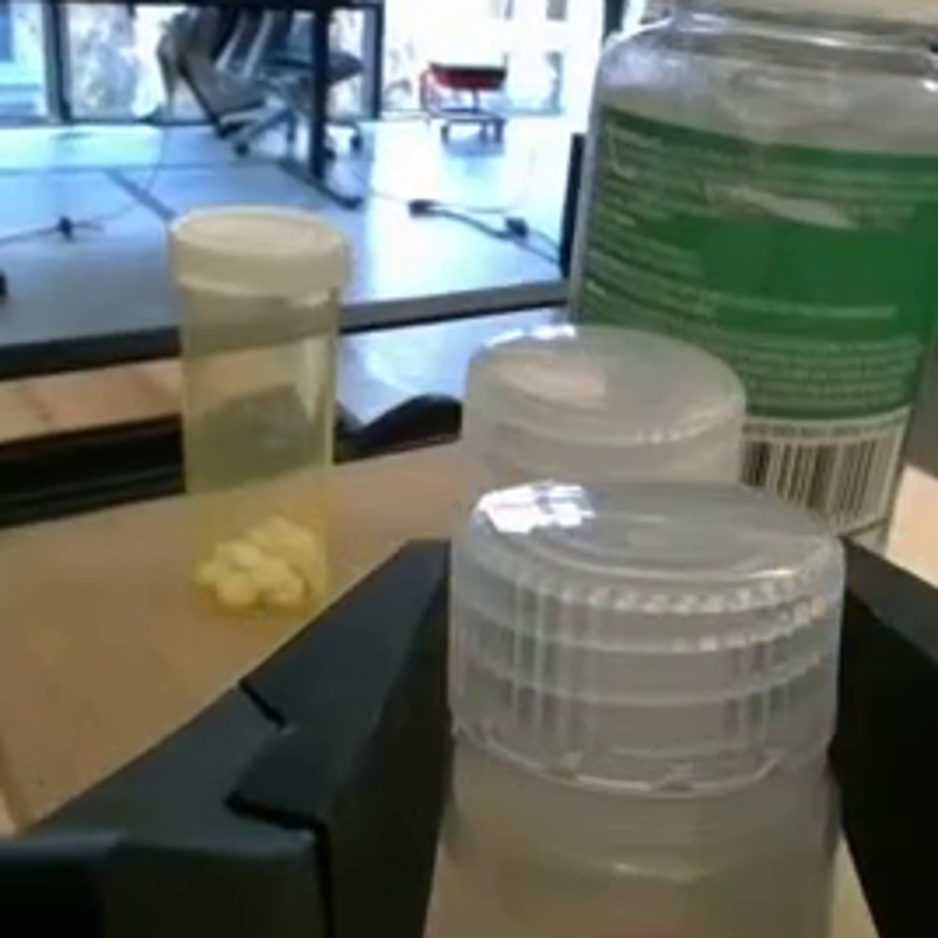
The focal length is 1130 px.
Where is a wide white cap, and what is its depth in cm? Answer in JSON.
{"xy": [603, 400], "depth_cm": 13.8}
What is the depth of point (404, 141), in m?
4.95
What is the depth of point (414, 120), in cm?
510.8
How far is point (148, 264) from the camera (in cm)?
333.4
